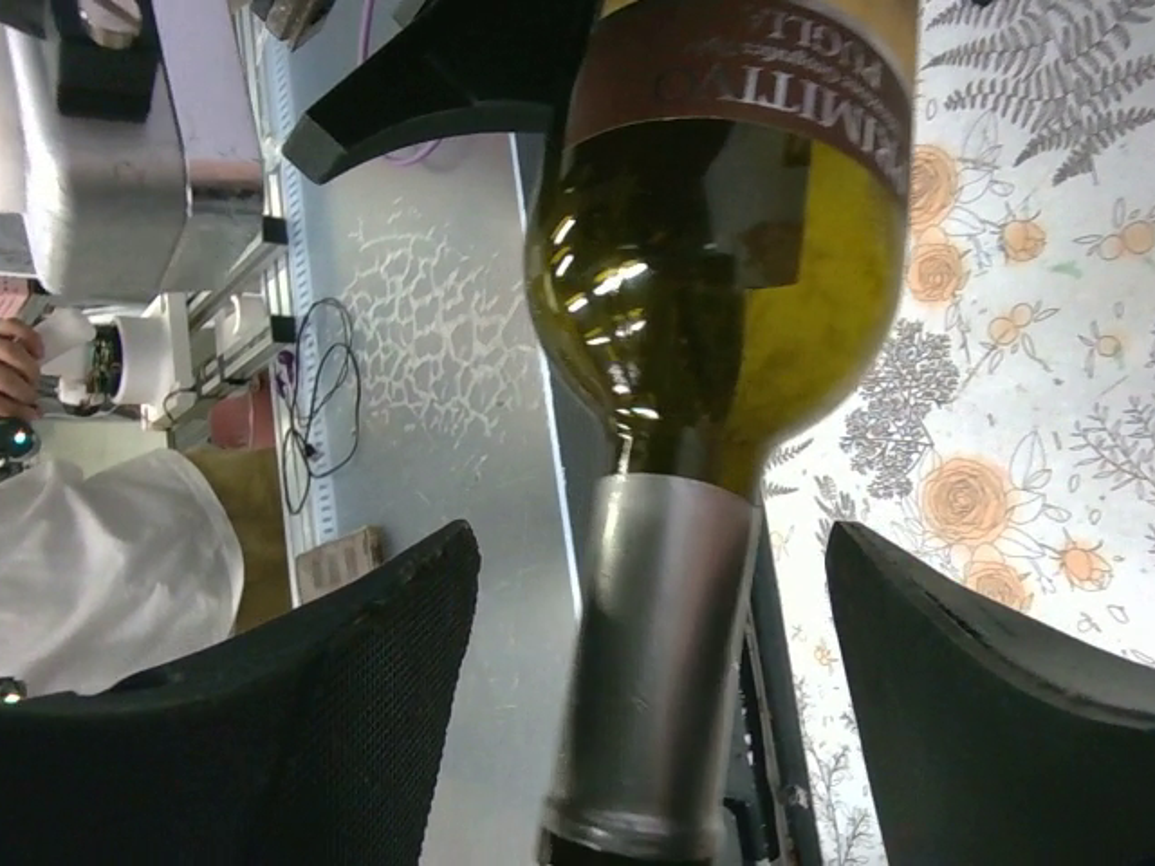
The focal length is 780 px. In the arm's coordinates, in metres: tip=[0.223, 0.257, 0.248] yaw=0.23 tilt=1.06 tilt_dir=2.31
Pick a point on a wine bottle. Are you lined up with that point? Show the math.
Wine bottle: pixel (717, 215)
Going straight down, the gripper lands at: (1041, 479)
Offset right in the image ≈ 0.026 m, ignoring height (the point only appears left of the landing spot because of the viewpoint)
Offset up in the image ≈ 0.054 m
Image right, in the arm's axes = (cos(yaw), sin(yaw)) = (cos(0.23), sin(0.23)) = (0.974, 0.228)
Image up, in the arm's axes = (-sin(yaw), cos(yaw)) = (-0.228, 0.974)
Move = offset right × image right + offset up × image up = 0.026 × (0.974, 0.228) + 0.054 × (-0.228, 0.974) = (0.013, 0.059) m
Target = tip + move = (0.223, 0.257) + (0.013, 0.059) = (0.236, 0.316) m
Distance to move = √(0.013² + 0.059²) = 0.060 m
Lined up (within 0.02 m)? 0.060 ≥ 0.02, so no
